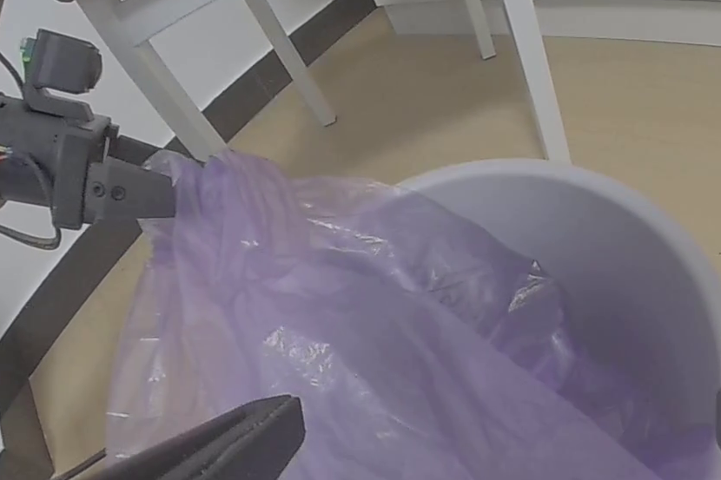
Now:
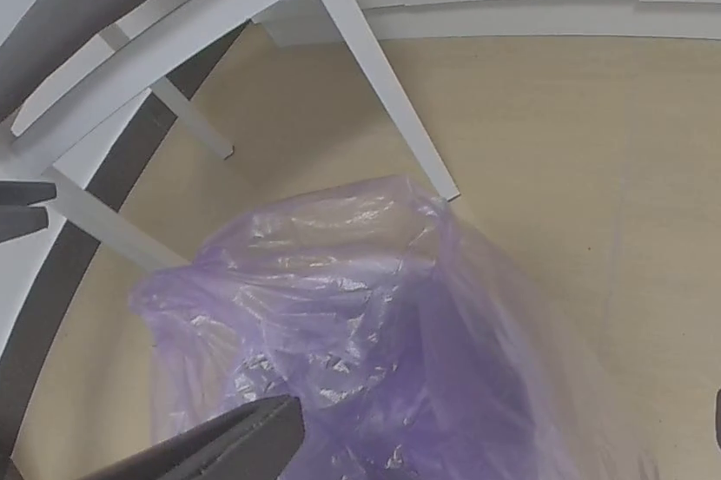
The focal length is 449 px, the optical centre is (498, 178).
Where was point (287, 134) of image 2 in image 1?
[395, 110]
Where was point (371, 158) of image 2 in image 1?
[481, 138]
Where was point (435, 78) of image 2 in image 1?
[557, 72]
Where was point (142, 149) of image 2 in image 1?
[244, 110]
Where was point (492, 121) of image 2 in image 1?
[616, 116]
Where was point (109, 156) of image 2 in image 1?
[210, 108]
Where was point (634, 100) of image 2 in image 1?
out of view
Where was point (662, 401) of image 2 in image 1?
out of view
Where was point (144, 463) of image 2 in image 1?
on the gripper
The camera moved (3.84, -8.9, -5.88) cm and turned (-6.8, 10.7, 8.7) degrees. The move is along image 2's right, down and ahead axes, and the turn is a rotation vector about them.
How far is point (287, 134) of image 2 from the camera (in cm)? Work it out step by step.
Same point in image 1: (395, 110)
Lens distortion: too large to triangulate
Estimated depth ≈ 77.9 cm
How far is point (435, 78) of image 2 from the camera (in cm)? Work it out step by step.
Same point in image 1: (557, 72)
Lens distortion: small
Corrected for the turn = (557, 72) rotated by (6.8, -10.7, -8.7) degrees = (452, 13)
Disparity in y = 13 - 78 = -65 px
Pixels from centre = 13 - 178 = -165 px
Depth = (focal length * move down - pixels from centre * move ahead) / disparity = (449 * (-8.9) - (-165) * (-5.88)) / (-65) = (-3996.1 - 970.2) / (-65) = -4966.3 / (-65) = 76.4 cm
